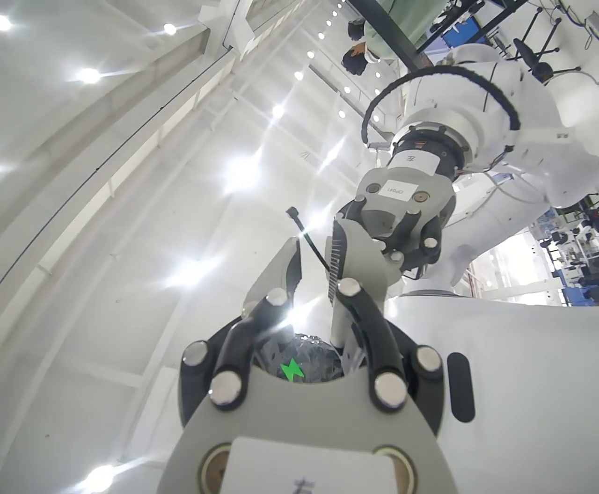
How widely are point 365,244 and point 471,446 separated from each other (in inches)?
10.73

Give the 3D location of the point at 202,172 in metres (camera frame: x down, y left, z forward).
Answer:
(-1.086, 1.804, 3.861)

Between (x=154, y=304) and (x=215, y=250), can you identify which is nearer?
(x=154, y=304)

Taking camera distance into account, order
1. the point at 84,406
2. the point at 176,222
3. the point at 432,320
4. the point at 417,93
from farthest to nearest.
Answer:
the point at 176,222 → the point at 84,406 → the point at 432,320 → the point at 417,93

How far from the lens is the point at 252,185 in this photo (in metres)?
4.105

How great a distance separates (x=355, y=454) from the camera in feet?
0.142

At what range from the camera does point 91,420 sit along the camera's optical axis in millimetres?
2175

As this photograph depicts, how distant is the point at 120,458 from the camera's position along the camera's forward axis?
7.128 ft

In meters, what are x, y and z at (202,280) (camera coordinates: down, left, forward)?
(0.737, 1.607, 3.434)

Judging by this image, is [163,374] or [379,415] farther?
[163,374]

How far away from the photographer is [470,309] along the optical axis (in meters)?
0.301

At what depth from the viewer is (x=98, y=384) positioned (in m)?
2.338

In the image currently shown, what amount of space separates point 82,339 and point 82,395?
2.071 feet

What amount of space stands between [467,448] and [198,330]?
3685mm

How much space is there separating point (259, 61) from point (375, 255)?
20.460 ft

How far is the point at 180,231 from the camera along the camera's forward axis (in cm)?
349.5

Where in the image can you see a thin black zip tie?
[309, 243]

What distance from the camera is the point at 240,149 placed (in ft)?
13.804
